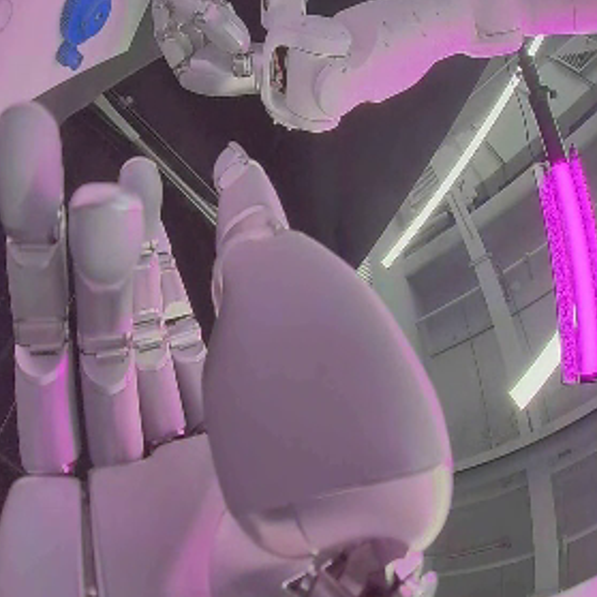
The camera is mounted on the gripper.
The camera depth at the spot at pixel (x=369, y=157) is 1.24 meters.
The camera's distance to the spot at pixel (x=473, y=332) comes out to 2.46 meters.
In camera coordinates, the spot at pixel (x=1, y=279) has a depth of 0.46 meters.
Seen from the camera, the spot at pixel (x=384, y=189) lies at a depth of 1.36 meters.
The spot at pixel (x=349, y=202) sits 1.33 meters from the camera.
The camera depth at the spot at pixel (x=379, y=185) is 1.34 meters.
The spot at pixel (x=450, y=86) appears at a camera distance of 1.19 meters.
